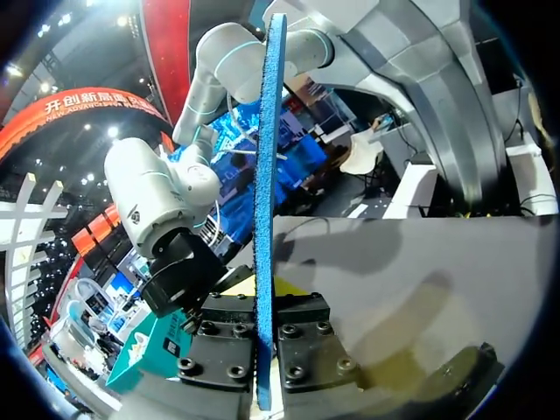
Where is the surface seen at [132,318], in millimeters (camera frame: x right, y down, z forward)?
(-3626, 2796, 3086)

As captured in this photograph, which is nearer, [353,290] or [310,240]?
[353,290]

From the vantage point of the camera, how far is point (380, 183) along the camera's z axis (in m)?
1.96

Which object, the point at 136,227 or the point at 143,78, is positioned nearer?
the point at 136,227

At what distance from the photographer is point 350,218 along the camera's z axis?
1.535 ft

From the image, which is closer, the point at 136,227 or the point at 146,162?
the point at 136,227

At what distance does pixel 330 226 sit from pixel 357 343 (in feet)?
1.18

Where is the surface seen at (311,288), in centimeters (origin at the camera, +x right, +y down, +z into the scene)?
(7.9, 16.6, 36.0)

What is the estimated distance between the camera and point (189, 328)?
0.592ft

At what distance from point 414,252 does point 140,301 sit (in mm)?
6091

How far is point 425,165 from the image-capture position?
2.219 feet

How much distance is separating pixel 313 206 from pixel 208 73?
108.83 inches

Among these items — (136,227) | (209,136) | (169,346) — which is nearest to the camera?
(136,227)

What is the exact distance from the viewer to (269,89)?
2.53 inches

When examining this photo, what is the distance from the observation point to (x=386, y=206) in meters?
1.58

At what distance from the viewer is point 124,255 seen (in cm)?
491.2

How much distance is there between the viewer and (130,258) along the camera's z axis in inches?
198.29

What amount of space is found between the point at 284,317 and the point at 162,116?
20.816 feet

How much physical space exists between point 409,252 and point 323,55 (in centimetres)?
47.6

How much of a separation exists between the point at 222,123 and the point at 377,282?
2425 mm

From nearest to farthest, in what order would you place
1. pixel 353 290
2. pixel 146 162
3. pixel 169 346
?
pixel 146 162
pixel 353 290
pixel 169 346

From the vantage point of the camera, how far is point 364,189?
215.2 centimetres

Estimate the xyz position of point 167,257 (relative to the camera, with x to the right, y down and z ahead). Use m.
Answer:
(-0.118, 0.054, 0.177)
